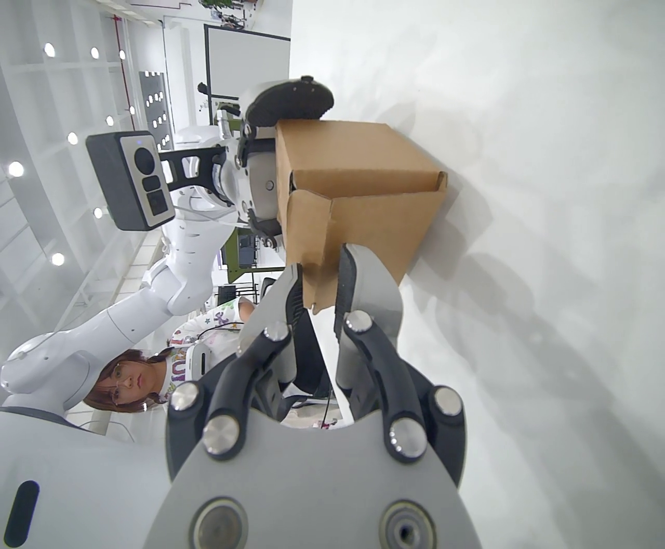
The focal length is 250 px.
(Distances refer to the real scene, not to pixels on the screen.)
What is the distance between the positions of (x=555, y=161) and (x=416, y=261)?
9.7 centimetres

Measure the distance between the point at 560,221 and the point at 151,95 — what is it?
788.6 cm

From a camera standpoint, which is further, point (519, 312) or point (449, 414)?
point (519, 312)

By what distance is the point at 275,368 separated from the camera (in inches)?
3.09

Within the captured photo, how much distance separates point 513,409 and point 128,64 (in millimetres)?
8069

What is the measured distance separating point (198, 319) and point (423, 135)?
103.4 centimetres

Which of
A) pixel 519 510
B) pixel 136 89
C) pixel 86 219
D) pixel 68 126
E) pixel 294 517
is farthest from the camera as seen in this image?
pixel 136 89

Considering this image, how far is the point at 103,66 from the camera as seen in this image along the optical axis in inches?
184.79

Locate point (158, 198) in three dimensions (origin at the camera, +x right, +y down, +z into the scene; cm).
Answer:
(-12.4, -4.7, 17.9)

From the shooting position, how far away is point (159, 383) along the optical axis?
821 millimetres

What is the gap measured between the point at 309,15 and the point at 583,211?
425 mm

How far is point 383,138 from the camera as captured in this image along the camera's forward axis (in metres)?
0.156

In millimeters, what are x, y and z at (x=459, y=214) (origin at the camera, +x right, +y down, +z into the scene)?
(73, -26, 132)

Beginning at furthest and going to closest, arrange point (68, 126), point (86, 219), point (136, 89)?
point (136, 89) > point (86, 219) > point (68, 126)

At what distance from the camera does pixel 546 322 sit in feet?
0.304

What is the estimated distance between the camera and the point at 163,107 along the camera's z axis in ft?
18.751

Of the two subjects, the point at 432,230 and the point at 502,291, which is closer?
the point at 502,291

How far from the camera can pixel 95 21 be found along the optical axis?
166.59 inches

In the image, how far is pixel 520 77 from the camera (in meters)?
0.092

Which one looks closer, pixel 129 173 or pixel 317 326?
pixel 129 173

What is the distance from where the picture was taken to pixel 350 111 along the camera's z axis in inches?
9.64

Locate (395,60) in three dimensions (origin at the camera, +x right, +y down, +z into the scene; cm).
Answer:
(5.1, -14.6, 17.0)

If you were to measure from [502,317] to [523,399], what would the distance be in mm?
37
